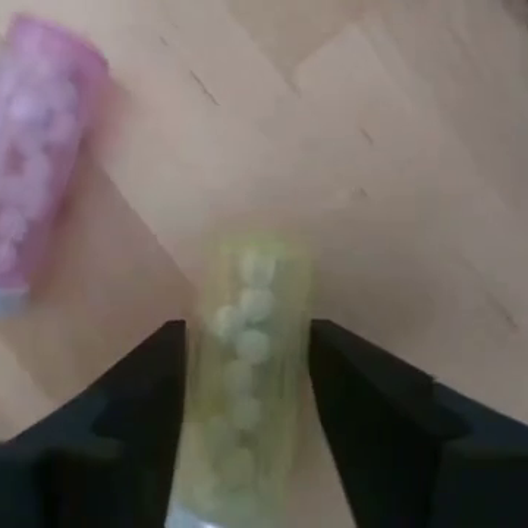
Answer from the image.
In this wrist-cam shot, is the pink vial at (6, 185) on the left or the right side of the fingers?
left
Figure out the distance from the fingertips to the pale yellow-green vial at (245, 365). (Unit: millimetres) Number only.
12
